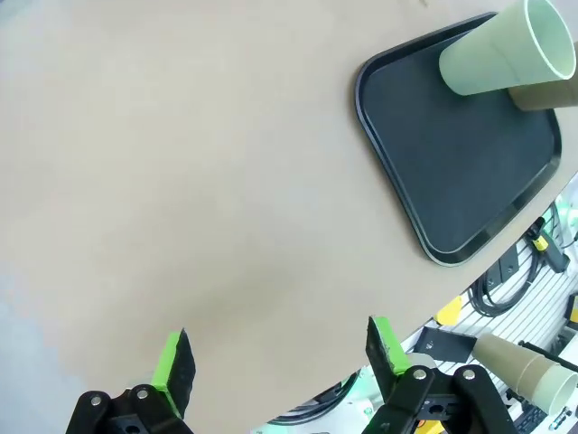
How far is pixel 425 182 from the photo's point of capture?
35.1 cm

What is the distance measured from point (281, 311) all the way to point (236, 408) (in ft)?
0.45

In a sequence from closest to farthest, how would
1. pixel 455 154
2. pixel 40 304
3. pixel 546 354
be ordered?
pixel 40 304, pixel 455 154, pixel 546 354

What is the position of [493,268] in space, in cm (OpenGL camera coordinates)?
(40.7, -9.3, -55.3)

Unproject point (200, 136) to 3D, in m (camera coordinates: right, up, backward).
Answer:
(-0.084, 0.082, -0.303)

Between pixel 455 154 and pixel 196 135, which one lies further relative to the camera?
pixel 455 154

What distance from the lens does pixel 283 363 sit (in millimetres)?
345

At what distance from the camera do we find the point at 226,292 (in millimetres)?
325

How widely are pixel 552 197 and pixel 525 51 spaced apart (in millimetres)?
318

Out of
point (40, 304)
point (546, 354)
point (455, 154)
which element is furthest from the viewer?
point (546, 354)

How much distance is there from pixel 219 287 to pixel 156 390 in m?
0.23

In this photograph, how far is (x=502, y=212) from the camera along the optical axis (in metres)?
0.38

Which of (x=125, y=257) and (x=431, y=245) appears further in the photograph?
(x=431, y=245)

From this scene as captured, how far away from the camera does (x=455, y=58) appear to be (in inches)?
11.95

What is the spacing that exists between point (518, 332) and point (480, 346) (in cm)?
16.2

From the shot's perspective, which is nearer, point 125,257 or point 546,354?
point 125,257

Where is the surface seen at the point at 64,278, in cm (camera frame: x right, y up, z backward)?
(-23.8, -6.1, -29.0)

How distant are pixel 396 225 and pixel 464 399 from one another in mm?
279

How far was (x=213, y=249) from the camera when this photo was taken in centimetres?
31.8

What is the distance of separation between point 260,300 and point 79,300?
0.20 meters

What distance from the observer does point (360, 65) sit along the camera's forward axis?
0.32m

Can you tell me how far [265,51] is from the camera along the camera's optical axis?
30.4cm

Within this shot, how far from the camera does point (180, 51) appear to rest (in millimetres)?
288
